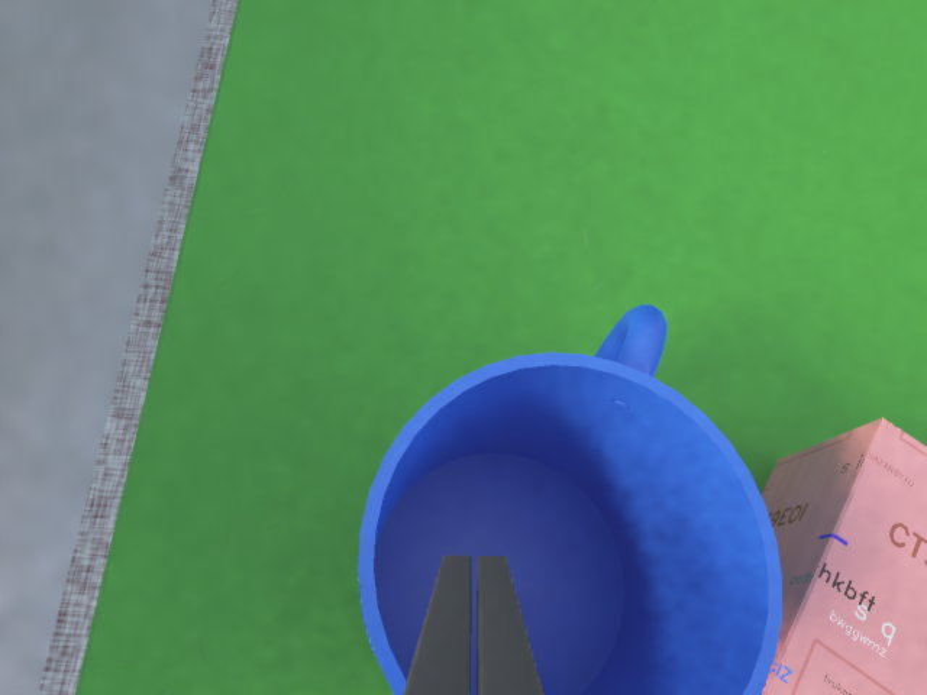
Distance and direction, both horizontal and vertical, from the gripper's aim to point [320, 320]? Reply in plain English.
Needs 0.056 metres to the left and 0.032 metres up to point at point [320, 320].

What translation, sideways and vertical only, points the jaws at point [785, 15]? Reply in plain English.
0.152 metres to the right and 0.165 metres up, then it's aligned.

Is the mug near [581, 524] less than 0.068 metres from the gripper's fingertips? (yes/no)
no

